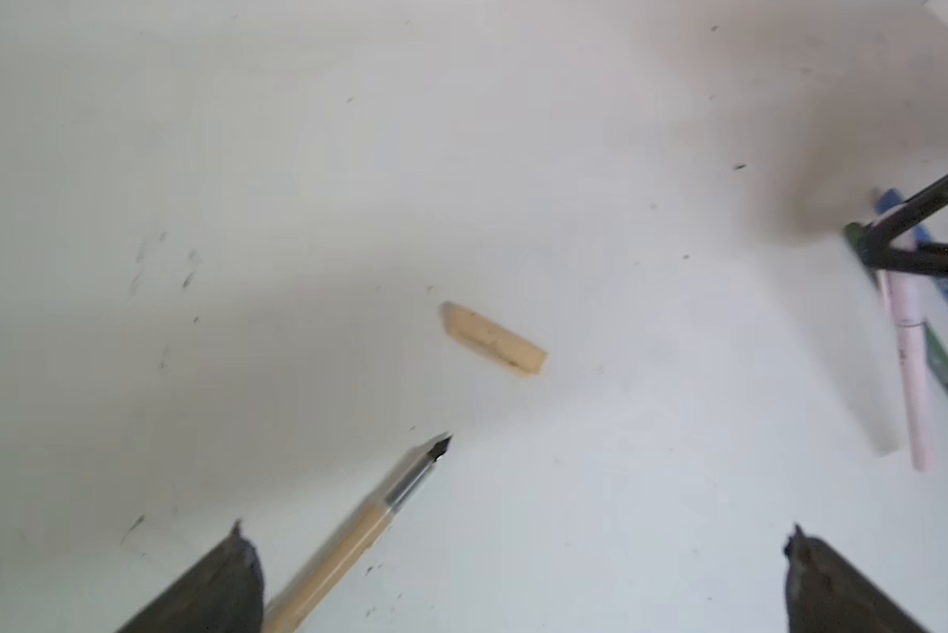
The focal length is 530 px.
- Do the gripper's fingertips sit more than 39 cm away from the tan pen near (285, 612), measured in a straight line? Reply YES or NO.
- NO
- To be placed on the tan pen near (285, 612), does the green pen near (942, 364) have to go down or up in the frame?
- down
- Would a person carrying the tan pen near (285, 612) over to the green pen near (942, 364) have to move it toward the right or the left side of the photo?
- right
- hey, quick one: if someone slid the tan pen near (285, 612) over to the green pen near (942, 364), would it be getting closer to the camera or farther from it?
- farther
